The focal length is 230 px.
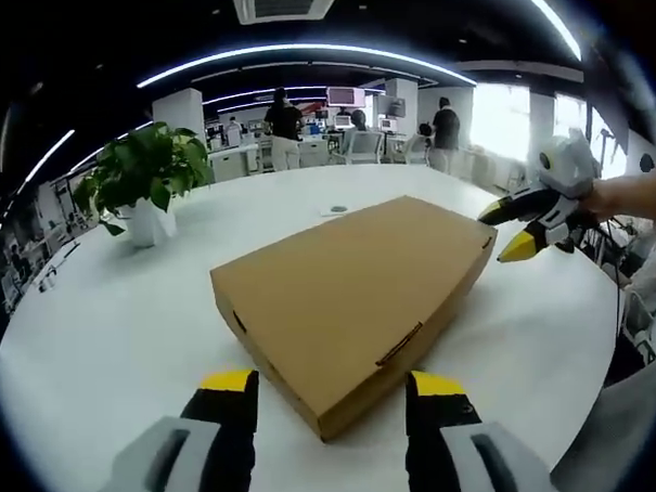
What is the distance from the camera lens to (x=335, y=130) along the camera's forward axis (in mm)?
3116

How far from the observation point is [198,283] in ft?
1.031

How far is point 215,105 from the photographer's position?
5026mm

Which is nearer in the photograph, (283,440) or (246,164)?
(283,440)

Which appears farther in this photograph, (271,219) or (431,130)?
(431,130)

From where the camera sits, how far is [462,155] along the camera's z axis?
314.2cm

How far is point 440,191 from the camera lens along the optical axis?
2.279ft

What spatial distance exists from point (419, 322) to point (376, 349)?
3.2 cm

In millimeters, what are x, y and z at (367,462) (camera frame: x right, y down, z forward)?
(29, 162, 113)

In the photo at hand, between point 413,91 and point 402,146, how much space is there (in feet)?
10.967

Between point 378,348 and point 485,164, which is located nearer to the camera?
point 378,348

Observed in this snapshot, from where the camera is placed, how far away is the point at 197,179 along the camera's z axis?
1.626ft

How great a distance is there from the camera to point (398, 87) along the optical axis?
451.7cm

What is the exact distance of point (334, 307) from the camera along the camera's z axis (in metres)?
0.131

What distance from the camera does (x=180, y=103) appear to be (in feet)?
11.676

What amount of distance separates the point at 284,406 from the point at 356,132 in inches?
103.07

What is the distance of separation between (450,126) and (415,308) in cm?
354.5

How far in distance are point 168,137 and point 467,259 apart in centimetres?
59.2

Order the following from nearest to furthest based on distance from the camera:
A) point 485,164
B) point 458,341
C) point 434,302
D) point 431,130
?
point 434,302 < point 458,341 < point 431,130 < point 485,164

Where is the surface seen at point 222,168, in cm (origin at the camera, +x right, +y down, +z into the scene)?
(-139.4, -105.7, 270.5)

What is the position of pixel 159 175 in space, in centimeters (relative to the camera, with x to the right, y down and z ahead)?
(-36.1, -16.3, 38.0)

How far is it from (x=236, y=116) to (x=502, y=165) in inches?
261.60

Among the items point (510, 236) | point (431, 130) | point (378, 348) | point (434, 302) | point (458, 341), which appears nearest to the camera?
point (378, 348)
